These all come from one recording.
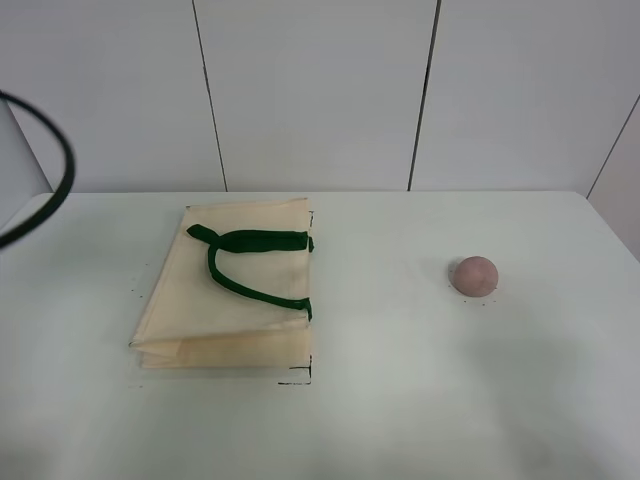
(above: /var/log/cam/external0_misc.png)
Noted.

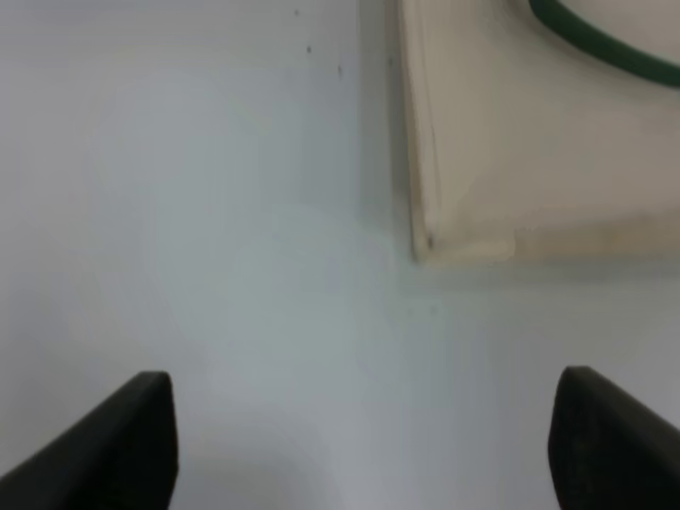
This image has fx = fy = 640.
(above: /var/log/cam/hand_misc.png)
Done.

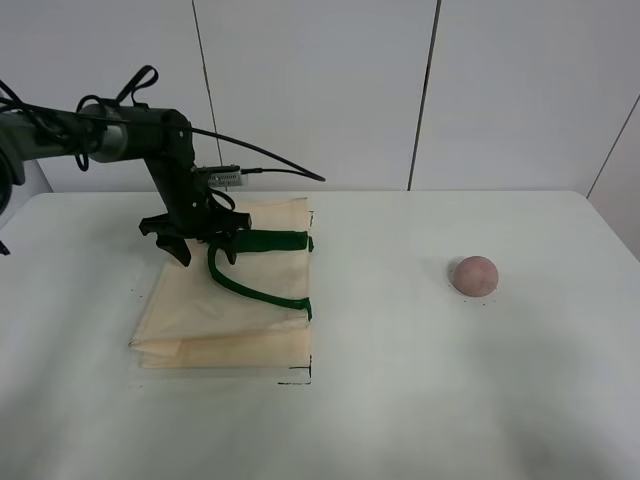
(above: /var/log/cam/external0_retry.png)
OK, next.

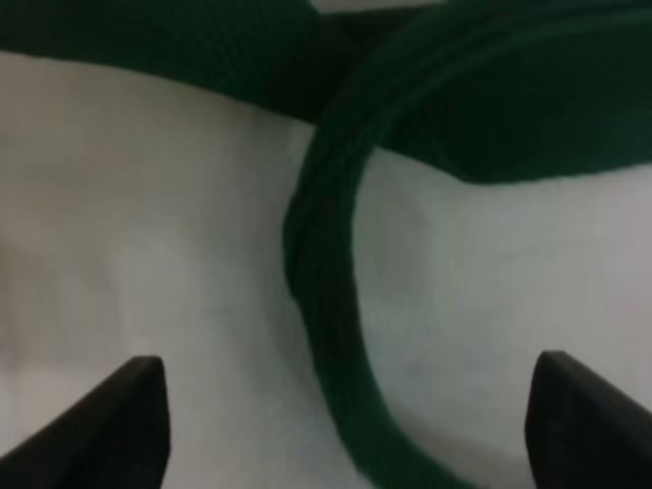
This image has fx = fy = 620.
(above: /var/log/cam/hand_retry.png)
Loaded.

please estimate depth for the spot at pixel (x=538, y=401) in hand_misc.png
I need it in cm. 38.7cm
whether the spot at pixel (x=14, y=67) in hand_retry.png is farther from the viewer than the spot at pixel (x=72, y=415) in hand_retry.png yep
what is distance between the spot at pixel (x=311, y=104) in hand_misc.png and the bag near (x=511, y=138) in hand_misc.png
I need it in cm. 13.3cm
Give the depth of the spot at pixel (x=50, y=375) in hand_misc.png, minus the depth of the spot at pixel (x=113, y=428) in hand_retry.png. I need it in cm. 28.7cm
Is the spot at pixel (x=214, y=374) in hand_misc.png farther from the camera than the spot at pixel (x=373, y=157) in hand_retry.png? yep
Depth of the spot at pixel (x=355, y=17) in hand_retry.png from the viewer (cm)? 15.3cm
